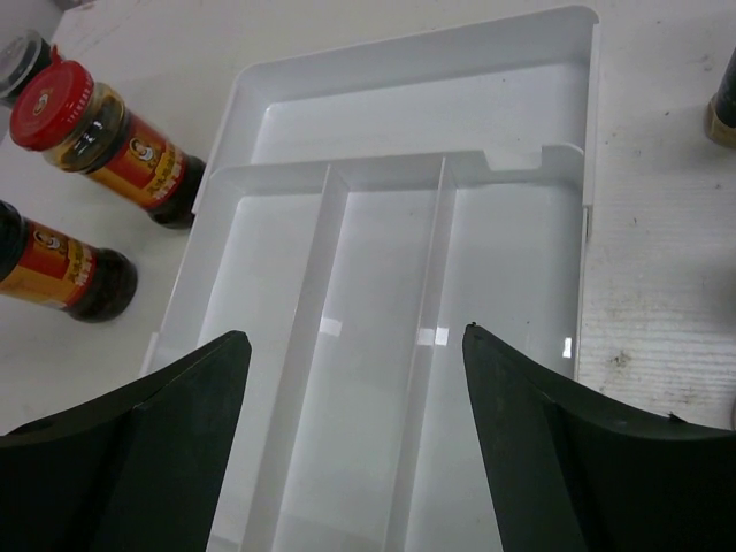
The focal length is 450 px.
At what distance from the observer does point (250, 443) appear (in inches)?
11.79

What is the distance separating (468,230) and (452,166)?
1.64 inches

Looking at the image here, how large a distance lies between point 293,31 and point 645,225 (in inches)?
14.02

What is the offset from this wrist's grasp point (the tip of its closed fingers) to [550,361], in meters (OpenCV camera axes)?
(0.103, 0.025, 0.095)

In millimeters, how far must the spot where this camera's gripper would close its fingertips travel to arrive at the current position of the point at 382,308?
145

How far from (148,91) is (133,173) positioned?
22.7 cm

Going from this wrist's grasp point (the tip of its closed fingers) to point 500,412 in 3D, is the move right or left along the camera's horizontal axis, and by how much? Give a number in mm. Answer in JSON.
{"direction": "right", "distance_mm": 36}

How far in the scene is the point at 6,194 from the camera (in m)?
0.543

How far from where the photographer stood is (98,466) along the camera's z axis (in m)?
0.068

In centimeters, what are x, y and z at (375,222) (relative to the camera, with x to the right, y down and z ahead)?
(0.4, -4.0, 31.7)

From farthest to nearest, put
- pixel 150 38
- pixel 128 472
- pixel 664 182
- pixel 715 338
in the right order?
pixel 150 38
pixel 664 182
pixel 715 338
pixel 128 472

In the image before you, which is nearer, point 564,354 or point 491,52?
point 564,354

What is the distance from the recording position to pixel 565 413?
0.077 metres

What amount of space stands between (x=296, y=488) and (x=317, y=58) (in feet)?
1.005

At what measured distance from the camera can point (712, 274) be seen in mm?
231

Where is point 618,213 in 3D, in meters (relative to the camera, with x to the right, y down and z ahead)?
(0.143, -0.038, 0.259)

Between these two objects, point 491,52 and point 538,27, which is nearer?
point 538,27

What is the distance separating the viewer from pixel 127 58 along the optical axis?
21.16 inches

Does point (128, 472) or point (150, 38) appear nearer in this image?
point (128, 472)

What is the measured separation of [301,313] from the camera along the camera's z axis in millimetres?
293

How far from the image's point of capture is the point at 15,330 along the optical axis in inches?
17.44

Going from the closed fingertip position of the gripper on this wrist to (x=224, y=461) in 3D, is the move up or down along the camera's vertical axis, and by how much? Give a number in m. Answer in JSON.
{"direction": "down", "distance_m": 0.031}

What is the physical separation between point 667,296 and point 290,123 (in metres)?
0.304

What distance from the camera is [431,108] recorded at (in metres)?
0.333

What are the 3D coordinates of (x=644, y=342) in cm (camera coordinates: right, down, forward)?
(14.3, 3.2, 23.3)

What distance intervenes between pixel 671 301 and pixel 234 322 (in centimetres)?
28.0

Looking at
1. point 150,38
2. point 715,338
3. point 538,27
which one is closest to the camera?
point 715,338
